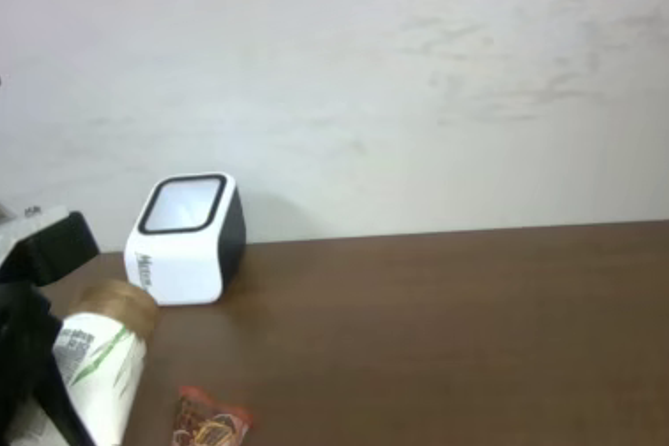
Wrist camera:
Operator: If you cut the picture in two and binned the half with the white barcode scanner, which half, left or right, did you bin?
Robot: left
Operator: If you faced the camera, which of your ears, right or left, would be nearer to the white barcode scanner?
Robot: right
